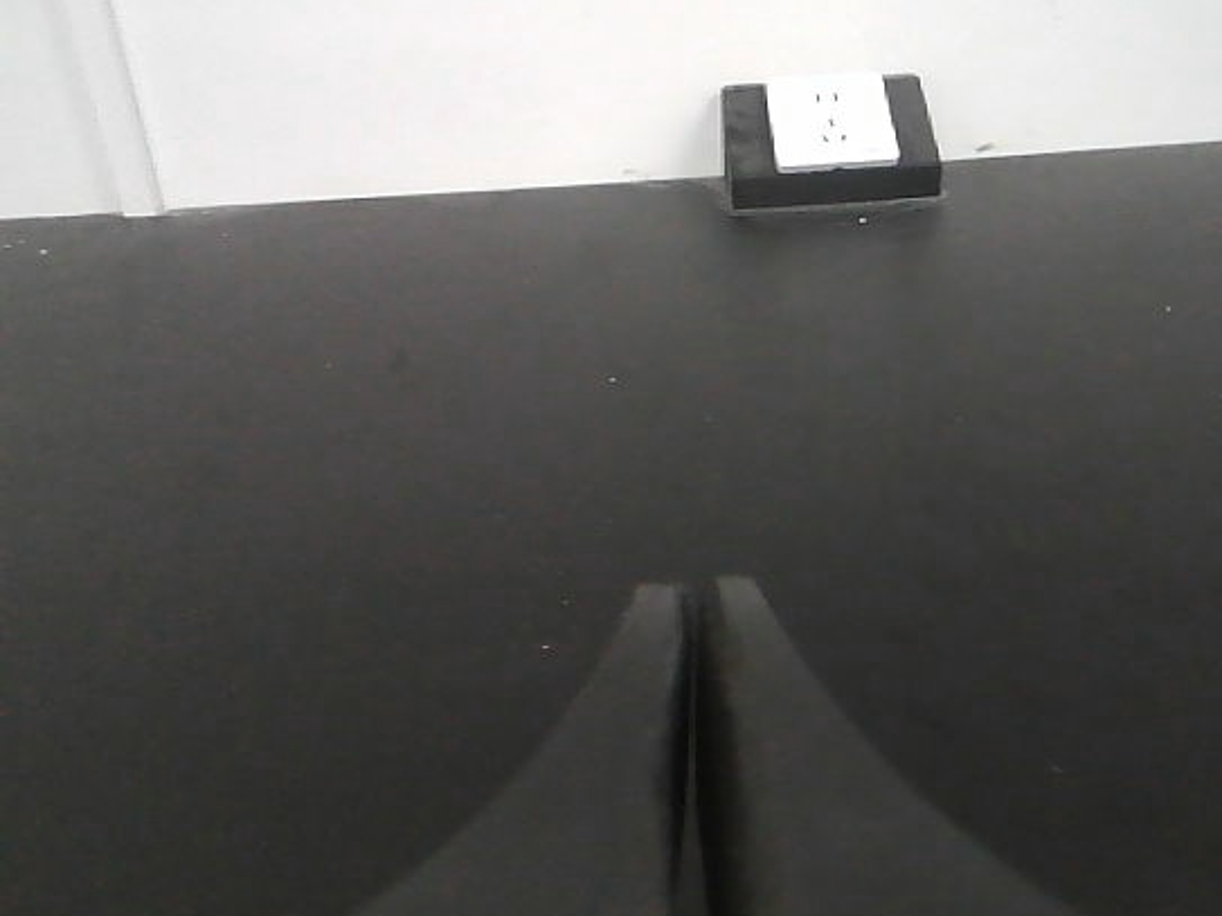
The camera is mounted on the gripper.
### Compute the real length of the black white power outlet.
It measures roughly 14.8 cm.

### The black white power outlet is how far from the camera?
78.8 cm.

